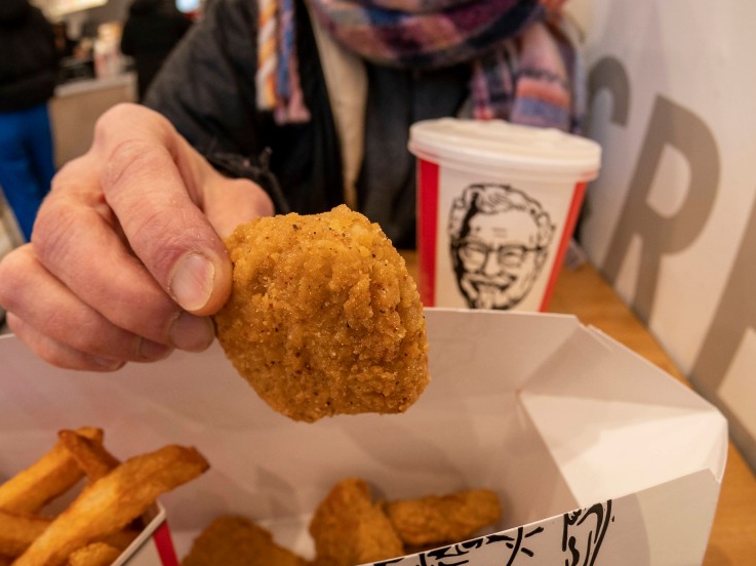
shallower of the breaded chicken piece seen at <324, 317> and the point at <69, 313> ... The breaded chicken piece seen at <324, 317>.
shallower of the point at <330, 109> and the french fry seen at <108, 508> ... The french fry seen at <108, 508>.
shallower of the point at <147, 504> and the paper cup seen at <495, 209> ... The point at <147, 504>.
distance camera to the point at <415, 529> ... 25.7 cm.
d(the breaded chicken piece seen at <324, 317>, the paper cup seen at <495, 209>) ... 12.8 cm.
